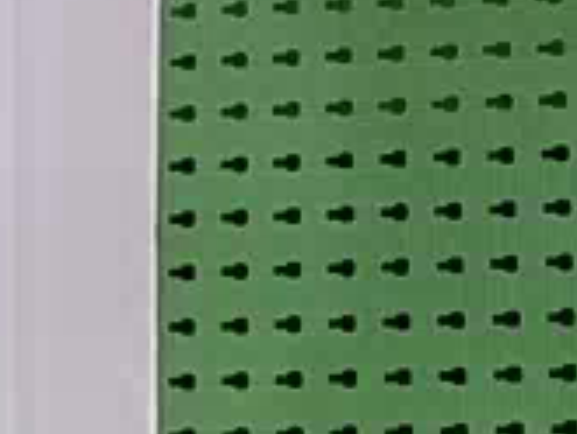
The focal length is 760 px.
Pick the nearer of point (89,295) and point (173,152). point (89,295)
How far from the camera would you say point (312,236) is in inches? 26.0
Give me the range from the camera to point (568,376). Answer in inches. 23.9
Does point (568,82) lie beyond 10 inches of the camera? (yes/no) yes
